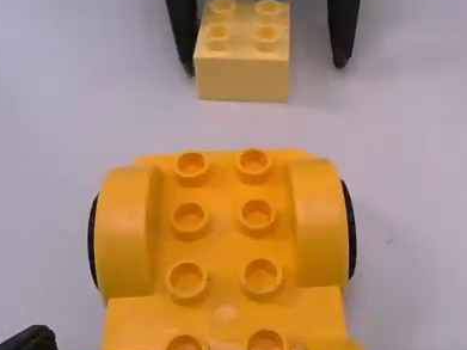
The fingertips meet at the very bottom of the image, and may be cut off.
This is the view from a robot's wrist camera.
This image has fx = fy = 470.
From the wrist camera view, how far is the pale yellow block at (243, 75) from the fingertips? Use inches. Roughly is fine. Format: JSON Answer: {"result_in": 4}
